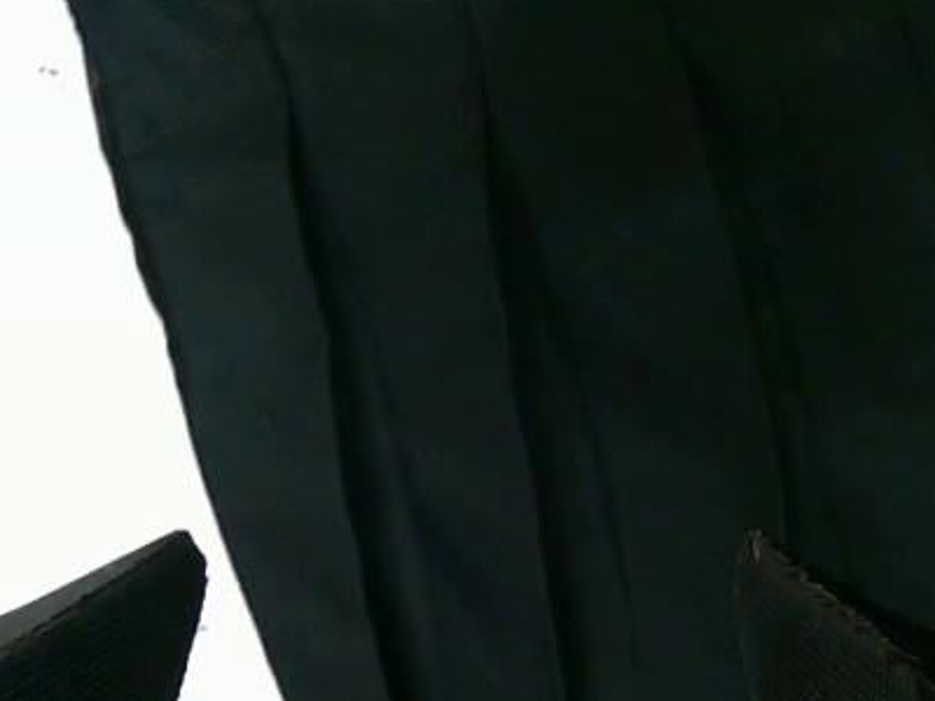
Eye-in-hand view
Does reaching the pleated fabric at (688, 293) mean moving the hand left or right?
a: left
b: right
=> b
